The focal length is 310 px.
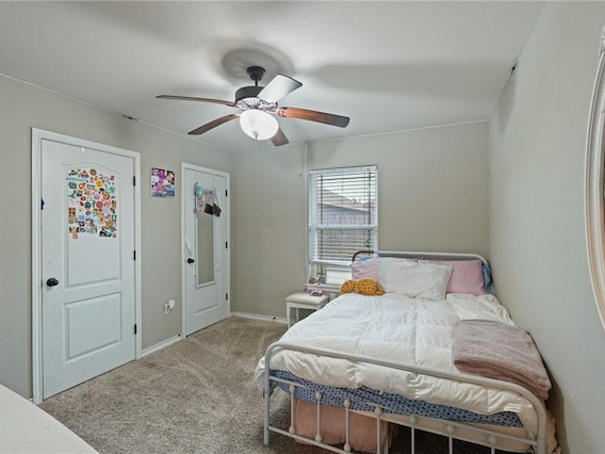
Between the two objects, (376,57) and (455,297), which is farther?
(455,297)

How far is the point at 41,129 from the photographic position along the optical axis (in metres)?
2.38

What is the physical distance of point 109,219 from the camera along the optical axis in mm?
2853

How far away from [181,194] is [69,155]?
1172mm

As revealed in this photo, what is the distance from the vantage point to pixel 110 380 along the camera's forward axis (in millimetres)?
2650

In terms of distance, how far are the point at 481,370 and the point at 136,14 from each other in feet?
8.08

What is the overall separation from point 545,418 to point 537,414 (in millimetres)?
35

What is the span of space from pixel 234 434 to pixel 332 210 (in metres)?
2.61

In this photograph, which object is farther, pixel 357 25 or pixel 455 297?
pixel 455 297

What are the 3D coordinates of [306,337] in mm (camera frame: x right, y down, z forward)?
(25, 691, 1917)

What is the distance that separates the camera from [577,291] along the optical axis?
117 centimetres

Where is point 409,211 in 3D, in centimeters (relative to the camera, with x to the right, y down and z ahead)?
(123, -18, 350)

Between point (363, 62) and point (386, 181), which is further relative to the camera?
point (386, 181)

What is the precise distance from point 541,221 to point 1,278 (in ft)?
11.3

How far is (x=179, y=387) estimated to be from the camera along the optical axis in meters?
2.53

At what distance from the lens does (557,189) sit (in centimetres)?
135

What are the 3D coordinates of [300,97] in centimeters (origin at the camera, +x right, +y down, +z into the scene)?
(-1, -109, 257)

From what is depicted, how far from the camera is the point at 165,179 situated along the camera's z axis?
3.39 m

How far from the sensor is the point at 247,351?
127 inches

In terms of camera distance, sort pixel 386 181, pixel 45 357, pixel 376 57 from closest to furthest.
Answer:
pixel 376 57, pixel 45 357, pixel 386 181

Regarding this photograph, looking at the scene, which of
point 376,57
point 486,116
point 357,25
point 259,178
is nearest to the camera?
point 357,25

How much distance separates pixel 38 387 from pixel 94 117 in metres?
2.24

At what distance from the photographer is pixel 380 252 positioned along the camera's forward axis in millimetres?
3557
